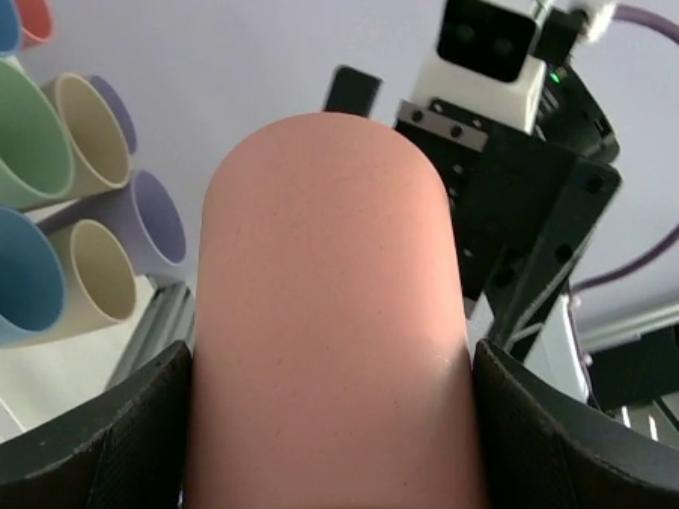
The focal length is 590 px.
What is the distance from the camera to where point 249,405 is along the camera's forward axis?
0.409 feet

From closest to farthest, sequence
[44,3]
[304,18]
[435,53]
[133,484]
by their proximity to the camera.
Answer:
[133,484] < [435,53] < [44,3] < [304,18]

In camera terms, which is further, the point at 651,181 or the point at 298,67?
the point at 651,181

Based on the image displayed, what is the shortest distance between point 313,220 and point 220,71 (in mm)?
603

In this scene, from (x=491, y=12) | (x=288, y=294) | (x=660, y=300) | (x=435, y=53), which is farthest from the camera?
(x=660, y=300)

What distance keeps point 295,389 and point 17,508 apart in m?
0.063

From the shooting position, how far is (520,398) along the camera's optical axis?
0.348 ft

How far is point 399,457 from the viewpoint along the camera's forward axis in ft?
0.373

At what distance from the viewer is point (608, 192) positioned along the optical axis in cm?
25.1

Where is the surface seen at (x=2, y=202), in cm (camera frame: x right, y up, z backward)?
(-19.1, 2.9, -33.4)

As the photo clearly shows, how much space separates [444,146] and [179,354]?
191mm

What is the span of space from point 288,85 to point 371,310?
2.029ft

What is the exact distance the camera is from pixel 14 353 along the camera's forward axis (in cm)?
45.5

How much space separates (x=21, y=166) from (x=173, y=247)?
15.4 centimetres

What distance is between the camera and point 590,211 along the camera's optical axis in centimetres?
25.1

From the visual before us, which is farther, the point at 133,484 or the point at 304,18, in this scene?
the point at 304,18

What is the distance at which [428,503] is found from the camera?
0.355 ft

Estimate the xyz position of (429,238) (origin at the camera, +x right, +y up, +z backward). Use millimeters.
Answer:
(25, 4, -161)

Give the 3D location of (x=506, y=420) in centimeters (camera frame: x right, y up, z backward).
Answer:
(3.3, -3.3, -11.6)

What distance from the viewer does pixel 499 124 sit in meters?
0.267

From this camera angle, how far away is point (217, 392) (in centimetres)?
13.2

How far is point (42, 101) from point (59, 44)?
1.173ft
